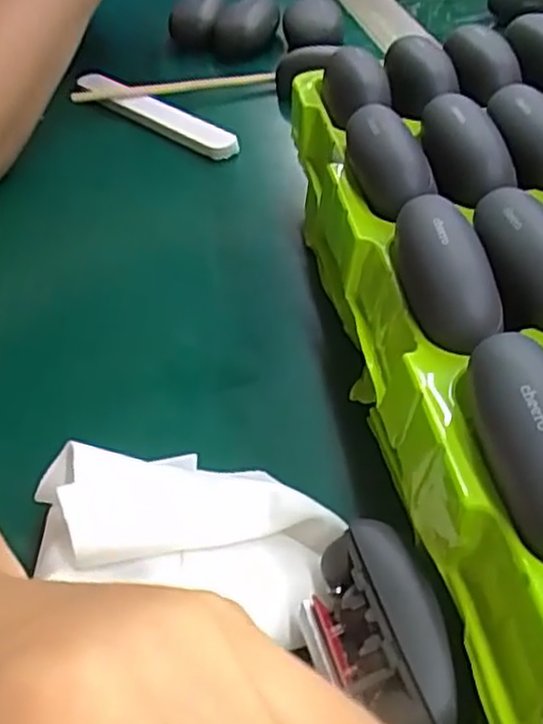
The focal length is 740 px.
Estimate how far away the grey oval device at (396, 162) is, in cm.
27.5
